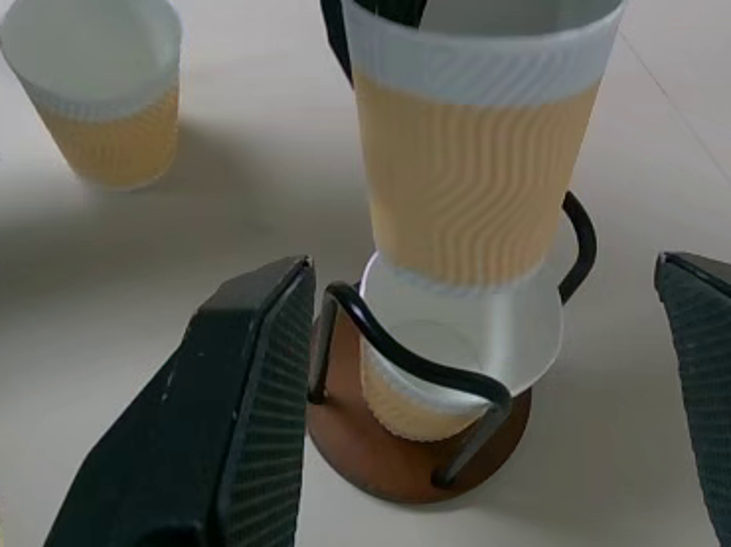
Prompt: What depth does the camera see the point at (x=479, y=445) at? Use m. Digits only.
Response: 0.283

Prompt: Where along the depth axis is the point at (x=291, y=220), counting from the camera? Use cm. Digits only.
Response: 39.4

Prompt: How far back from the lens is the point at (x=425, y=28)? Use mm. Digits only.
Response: 214

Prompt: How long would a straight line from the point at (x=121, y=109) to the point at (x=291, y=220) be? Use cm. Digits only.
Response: 10.1

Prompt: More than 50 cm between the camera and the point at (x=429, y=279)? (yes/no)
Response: no

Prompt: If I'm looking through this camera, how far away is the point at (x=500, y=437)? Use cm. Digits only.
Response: 33.9

